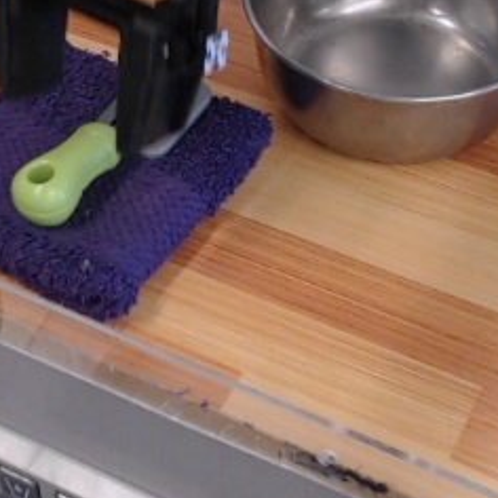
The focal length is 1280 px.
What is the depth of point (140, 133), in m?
0.393
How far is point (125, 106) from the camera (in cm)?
39.2
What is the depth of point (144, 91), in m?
0.384
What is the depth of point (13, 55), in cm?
42.6
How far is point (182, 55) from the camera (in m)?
0.381
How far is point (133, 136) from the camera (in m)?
0.395
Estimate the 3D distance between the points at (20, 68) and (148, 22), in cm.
7.3
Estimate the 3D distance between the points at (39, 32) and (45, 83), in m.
0.020
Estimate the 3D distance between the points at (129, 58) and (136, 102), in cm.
1.4
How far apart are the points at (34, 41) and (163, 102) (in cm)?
5.8
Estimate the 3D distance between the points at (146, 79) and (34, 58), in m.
0.067
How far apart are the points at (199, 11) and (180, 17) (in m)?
0.006
